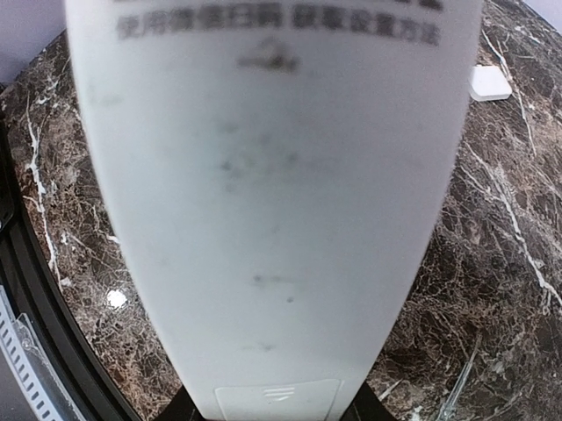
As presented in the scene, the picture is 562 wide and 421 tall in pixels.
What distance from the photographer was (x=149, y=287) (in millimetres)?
40

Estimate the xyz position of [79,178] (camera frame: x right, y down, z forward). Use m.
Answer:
(-0.190, -0.032, 0.253)

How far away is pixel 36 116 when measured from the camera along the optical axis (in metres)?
0.29

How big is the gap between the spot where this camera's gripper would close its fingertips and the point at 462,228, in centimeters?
19.0

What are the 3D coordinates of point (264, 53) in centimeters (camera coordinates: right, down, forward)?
(-0.1, -1.5, 2.7)

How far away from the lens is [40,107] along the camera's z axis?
0.29 meters

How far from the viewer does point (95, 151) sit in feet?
0.10

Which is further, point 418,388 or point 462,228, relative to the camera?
point 462,228

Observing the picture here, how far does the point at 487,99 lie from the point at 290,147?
30.4 centimetres

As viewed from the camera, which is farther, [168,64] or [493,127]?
[493,127]

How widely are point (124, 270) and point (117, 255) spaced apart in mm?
15

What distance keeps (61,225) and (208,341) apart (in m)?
0.28

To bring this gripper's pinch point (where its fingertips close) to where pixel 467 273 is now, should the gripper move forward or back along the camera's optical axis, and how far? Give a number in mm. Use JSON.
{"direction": "forward", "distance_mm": 103}

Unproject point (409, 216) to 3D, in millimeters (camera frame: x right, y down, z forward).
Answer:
(18, 1, 38)

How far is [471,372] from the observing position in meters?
0.17

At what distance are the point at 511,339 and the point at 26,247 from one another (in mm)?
463

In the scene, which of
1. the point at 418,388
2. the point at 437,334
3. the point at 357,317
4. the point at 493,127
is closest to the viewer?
the point at 357,317

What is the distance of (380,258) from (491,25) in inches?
16.25

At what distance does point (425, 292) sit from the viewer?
19.7cm

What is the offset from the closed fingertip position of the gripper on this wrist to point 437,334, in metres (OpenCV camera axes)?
(0.122, 0.040, 0.094)

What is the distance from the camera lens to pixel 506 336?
7.01 inches

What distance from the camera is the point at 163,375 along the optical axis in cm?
20.0

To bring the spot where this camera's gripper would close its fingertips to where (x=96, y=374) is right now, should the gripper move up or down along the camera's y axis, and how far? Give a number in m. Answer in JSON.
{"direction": "down", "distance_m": 0.090}

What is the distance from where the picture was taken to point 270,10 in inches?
0.99

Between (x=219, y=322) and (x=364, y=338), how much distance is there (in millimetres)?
27

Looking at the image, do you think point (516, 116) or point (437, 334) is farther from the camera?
point (516, 116)

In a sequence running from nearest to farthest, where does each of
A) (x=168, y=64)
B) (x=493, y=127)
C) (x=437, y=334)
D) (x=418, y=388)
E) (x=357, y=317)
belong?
(x=168, y=64) → (x=357, y=317) → (x=418, y=388) → (x=437, y=334) → (x=493, y=127)
